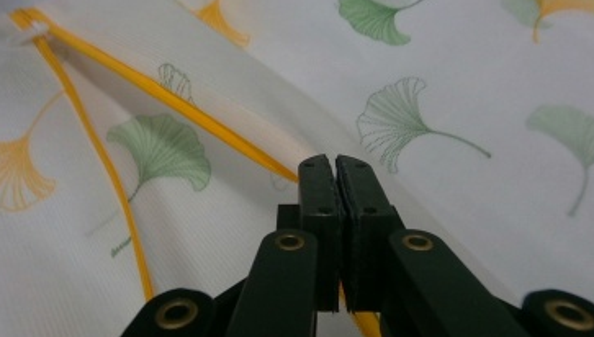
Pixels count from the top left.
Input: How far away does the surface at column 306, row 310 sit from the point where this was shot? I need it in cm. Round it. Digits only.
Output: 5
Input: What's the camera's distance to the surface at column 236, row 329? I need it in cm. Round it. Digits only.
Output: 5
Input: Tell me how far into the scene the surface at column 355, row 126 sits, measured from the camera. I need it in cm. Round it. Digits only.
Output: 16
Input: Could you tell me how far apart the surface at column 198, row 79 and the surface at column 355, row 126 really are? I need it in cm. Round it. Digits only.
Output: 8
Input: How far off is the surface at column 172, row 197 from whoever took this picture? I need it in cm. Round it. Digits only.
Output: 15
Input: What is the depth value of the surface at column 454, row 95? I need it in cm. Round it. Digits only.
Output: 17
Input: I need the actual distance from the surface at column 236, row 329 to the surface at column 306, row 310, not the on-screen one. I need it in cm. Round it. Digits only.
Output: 1
